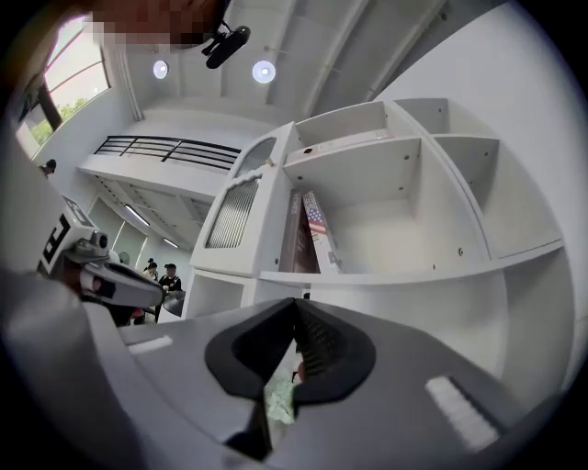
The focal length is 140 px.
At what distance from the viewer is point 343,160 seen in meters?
0.341

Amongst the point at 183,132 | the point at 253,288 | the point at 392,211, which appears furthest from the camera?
the point at 183,132

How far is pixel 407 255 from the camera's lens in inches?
14.03

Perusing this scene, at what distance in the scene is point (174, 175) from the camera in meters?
1.734

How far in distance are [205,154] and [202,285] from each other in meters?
2.933

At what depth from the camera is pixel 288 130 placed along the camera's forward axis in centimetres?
49.1

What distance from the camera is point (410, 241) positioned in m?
0.366

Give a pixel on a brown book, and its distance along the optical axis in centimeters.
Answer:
(297, 240), 35.1 centimeters

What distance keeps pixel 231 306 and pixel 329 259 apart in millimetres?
447

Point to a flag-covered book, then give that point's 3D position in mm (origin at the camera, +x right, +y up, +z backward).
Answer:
(320,230), at (59, 5, -326)

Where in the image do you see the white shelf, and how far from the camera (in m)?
(412, 266), 0.337 m

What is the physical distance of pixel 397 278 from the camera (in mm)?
158

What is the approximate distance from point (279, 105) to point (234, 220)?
3473 millimetres

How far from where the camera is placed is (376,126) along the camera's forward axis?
452 mm

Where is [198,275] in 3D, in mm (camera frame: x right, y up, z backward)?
(-310, -138, -384)

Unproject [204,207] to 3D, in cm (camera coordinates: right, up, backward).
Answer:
(-185.5, 51.0, -251.9)

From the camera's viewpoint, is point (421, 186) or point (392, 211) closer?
point (421, 186)

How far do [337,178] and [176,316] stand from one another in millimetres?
1141

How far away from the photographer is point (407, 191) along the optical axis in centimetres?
38.6

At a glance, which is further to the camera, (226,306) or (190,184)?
(190,184)
